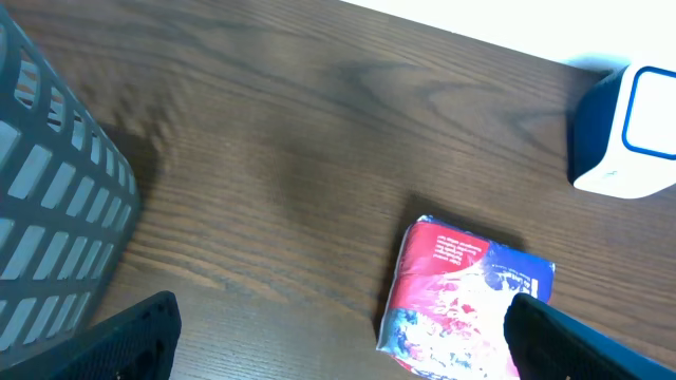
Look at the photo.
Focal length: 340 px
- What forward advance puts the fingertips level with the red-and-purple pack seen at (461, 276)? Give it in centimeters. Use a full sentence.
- In the gripper's forward direction, the gap from the tips to the red-and-purple pack seen at (461, 276) measures 15.1 cm.
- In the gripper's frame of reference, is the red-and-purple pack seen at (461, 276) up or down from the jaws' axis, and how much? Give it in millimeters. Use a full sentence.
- The up/down offset of the red-and-purple pack seen at (461, 276) from the tool axis, in the gripper frame, is 114 mm down.
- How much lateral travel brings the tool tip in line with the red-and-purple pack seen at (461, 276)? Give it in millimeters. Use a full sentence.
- In the left-right direction, the red-and-purple pack seen at (461, 276) is displaced from the claw by 98 mm to the right.
